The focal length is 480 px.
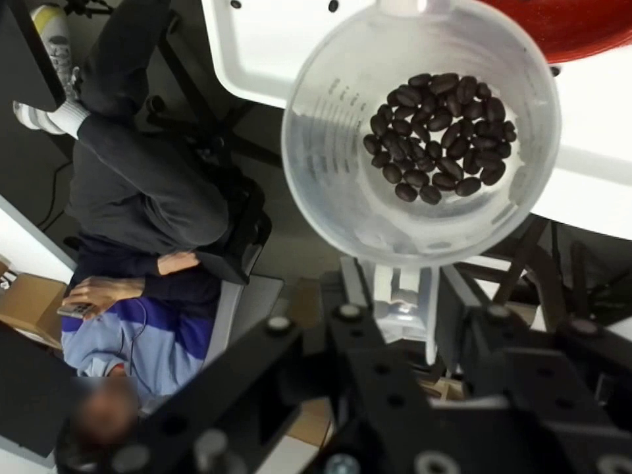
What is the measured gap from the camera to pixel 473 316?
0.129 m

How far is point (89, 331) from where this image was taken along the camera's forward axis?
1.627 m

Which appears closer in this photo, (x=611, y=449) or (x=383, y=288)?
(x=611, y=449)

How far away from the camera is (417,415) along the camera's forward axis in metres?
0.086

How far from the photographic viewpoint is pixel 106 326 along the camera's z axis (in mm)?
1626

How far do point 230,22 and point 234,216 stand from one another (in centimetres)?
93.1

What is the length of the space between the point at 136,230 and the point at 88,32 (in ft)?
1.906

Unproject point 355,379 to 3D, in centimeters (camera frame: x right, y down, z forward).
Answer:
(0.8, 2.9, 9.7)

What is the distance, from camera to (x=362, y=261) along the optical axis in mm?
163

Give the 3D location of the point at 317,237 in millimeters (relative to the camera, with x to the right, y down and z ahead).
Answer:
(7, 1, 2299)

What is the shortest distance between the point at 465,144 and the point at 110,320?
65.41 inches

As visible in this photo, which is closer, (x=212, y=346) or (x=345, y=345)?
(x=345, y=345)

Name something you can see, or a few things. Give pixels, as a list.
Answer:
- clear plastic measuring cup [336,178]

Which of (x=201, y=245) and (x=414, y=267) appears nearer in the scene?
(x=414, y=267)

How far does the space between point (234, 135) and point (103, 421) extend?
3.359 ft

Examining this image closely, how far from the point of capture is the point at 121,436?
55.29 inches

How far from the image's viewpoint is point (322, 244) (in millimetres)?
2329

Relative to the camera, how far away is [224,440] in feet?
0.289
